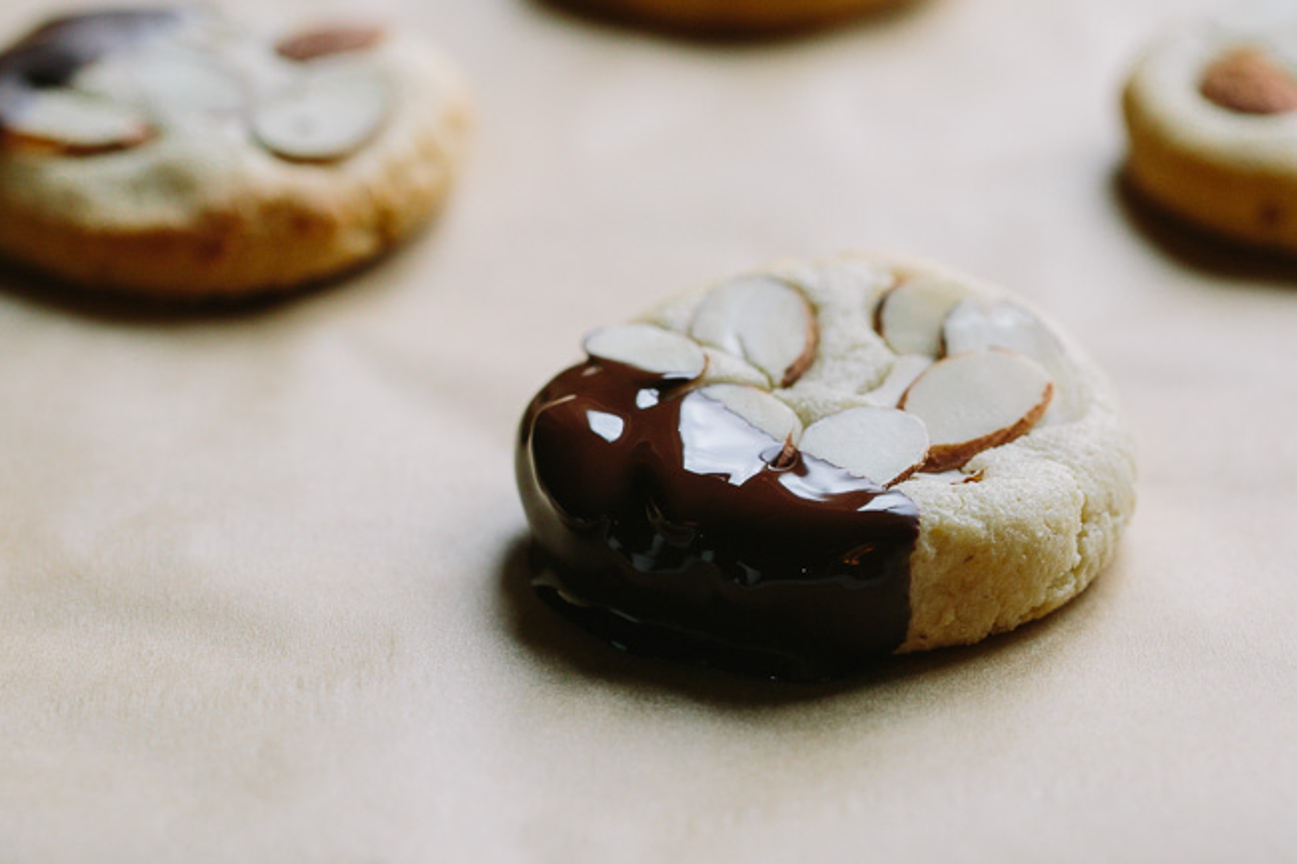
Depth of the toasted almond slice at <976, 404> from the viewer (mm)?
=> 217
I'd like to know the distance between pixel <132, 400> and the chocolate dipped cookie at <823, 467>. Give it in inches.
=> 4
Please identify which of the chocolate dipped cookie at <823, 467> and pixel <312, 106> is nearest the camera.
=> chocolate dipped cookie at <823, 467>
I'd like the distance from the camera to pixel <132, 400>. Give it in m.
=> 0.25
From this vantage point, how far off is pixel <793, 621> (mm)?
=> 206
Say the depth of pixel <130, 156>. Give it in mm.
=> 267
